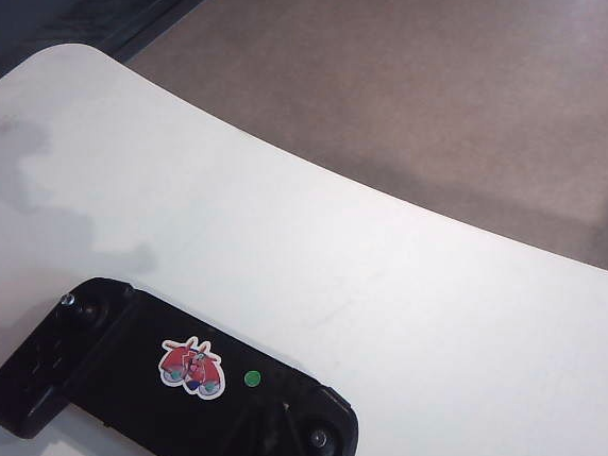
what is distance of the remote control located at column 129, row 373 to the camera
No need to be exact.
30 cm.

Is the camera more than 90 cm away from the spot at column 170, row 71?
Yes.

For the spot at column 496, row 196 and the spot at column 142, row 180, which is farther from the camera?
The spot at column 496, row 196.

